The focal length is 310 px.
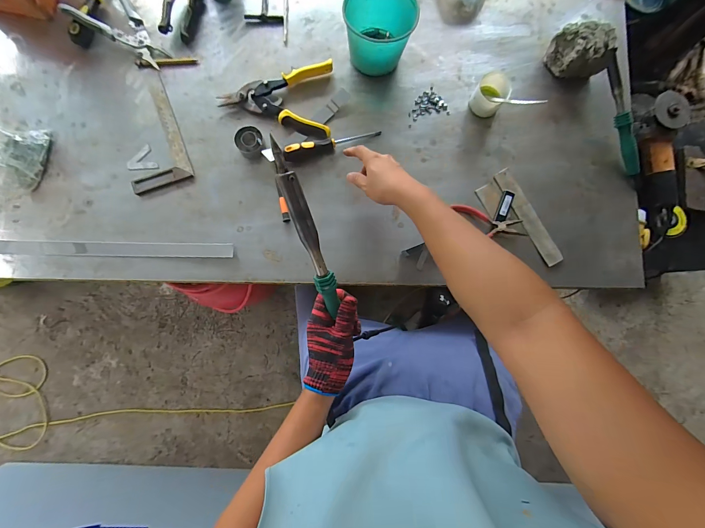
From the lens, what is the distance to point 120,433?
126.9cm

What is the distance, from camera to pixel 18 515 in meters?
1.012

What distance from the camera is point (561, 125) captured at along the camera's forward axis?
658 millimetres

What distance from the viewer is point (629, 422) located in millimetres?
229

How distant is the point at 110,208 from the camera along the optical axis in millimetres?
595

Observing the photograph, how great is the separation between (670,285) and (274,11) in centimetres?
194.8

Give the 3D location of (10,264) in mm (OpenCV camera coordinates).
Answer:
(-625, 2, 580)

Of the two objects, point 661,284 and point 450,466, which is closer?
point 450,466

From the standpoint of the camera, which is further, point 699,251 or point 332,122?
point 699,251

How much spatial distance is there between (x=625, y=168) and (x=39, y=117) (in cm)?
118.2

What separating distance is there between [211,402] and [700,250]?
5.796ft

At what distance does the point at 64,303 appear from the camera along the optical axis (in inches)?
50.73

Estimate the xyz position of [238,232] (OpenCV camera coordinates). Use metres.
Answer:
(-0.222, -0.061, 0.611)

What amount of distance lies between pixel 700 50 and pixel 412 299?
1.706 meters

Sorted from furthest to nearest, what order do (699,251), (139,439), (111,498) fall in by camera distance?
(139,439) → (111,498) → (699,251)

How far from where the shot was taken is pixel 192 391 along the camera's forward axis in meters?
1.299

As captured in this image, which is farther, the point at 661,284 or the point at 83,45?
the point at 661,284

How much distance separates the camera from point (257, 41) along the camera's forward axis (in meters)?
0.654

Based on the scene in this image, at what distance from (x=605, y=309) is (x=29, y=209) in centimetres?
199.2

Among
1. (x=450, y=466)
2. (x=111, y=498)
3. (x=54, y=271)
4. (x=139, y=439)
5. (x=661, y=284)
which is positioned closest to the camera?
(x=450, y=466)

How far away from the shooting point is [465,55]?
66.6 cm

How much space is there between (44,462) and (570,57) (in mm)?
2116

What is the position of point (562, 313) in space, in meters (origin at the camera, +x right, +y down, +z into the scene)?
(0.207, 0.049, 0.305)
